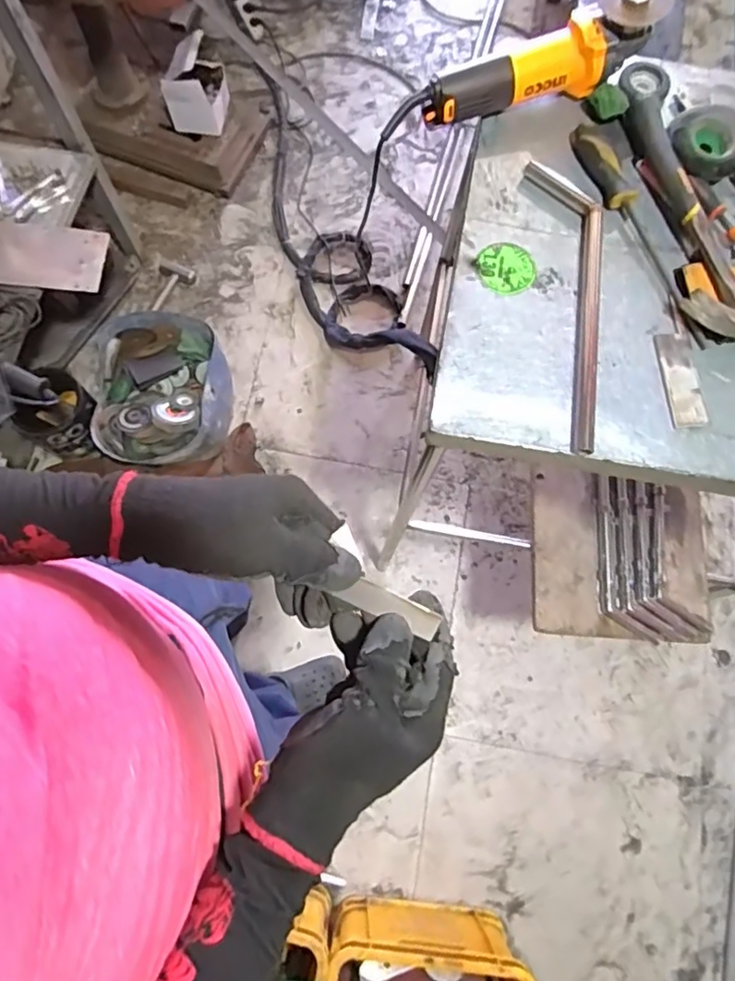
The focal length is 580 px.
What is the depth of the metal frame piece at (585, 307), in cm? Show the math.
Edges: (542, 165), (592, 453)
Physical size ≈ 31.8 cm
Size in the image = √((592 − 542)² + (453 − 165)²) = 292 px
Distance = focal length × physical size / size in the image = 580 × 31.8 / 292 = 63.2 cm
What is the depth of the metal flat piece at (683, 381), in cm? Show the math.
Edges: (670, 334), (691, 428)
Physical size ≈ 10.3 cm
Size in the image = √((691 − 670)² + (428 − 334)²) = 96 px
Distance = focal length × physical size / size in the image = 580 × 10.3 / 96 = 62.2 cm
